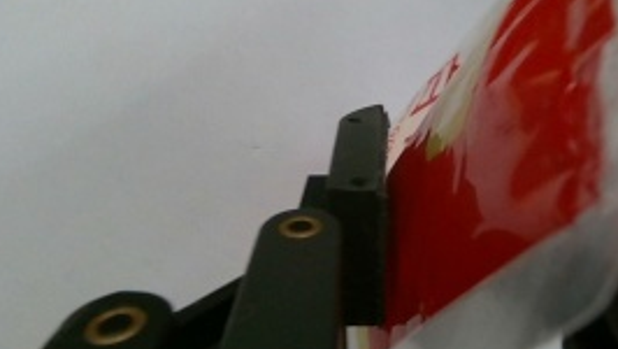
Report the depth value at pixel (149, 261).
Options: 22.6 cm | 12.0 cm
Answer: 22.6 cm
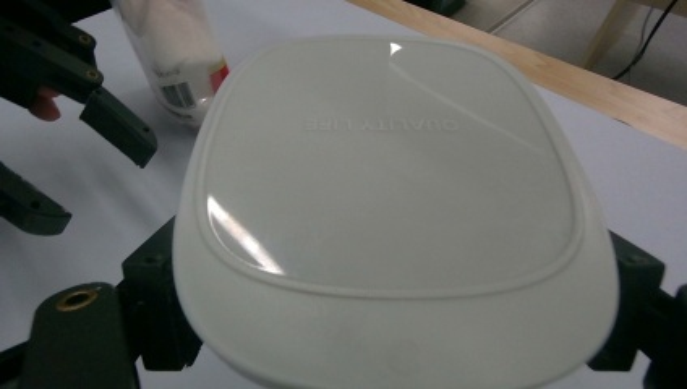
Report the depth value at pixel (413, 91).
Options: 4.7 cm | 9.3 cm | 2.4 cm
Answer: 9.3 cm
